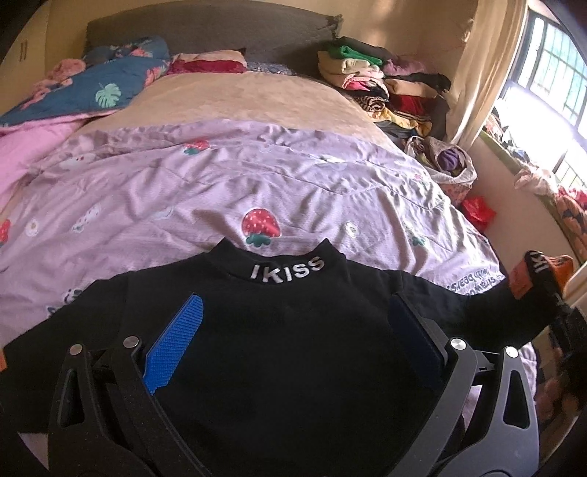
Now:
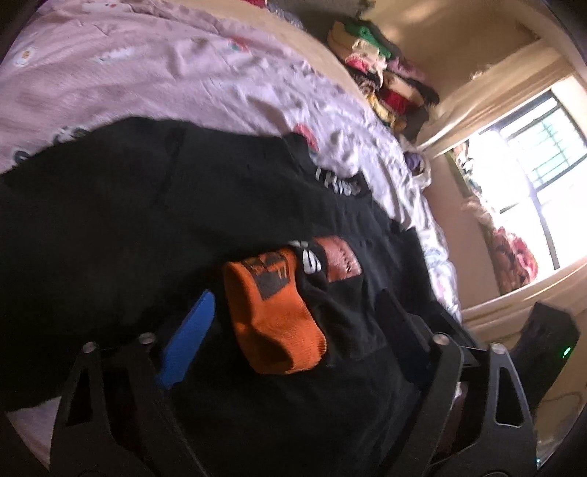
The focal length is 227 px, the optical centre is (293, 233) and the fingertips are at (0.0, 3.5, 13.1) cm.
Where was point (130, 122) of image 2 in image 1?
[94, 285]
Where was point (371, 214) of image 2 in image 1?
[345, 285]
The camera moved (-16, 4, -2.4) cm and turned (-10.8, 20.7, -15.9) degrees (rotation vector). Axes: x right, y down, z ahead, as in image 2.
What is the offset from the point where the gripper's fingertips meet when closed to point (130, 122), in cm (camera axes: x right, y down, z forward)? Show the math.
Same point in image 1: (94, 285)
Lens distortion: too large to triangulate
Estimated depth ≈ 11.1 cm
Right of the camera ≈ -11.1 cm
Down from the camera ≈ -7.7 cm
Offset = (right, down, depth) - fingertips = (-11.1, -7.7, 11.1) - (0.0, 3.5, 13.1) = (-11.1, -11.2, -2.0) cm
Would closing now pinch that exact spot? no
